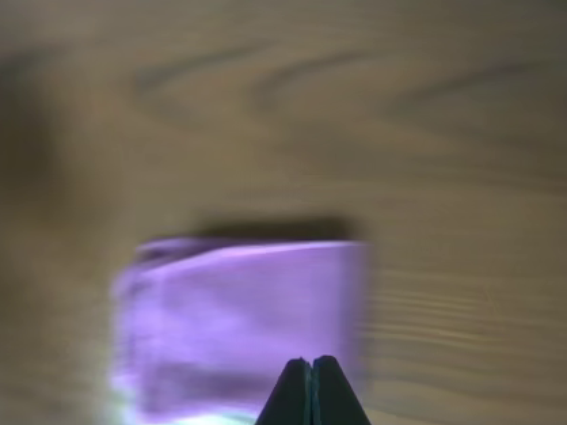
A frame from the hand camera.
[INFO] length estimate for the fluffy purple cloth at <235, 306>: 17.2 centimetres
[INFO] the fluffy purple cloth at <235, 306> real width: 12.0 centimetres
